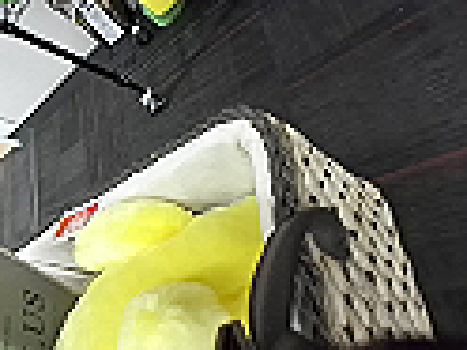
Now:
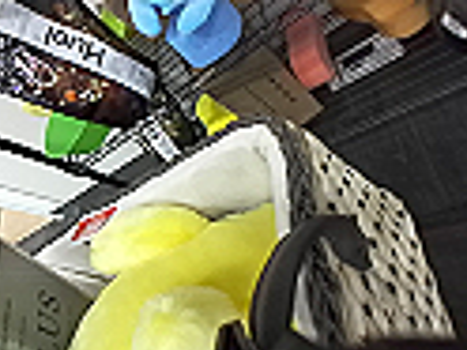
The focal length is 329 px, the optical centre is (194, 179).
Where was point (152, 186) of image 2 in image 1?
moved
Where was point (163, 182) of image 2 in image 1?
moved
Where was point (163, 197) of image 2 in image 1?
moved
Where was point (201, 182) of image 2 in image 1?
moved
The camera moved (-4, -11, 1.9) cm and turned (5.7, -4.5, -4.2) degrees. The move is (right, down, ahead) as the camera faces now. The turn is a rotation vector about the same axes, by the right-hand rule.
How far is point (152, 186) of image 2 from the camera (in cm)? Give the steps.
Same point in image 1: it moved, so can't triangulate
Depth by eye ≈ 37.0 cm
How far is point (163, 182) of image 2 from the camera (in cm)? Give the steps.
Same point in image 1: it moved, so can't triangulate
Depth by eye ≈ 36.4 cm
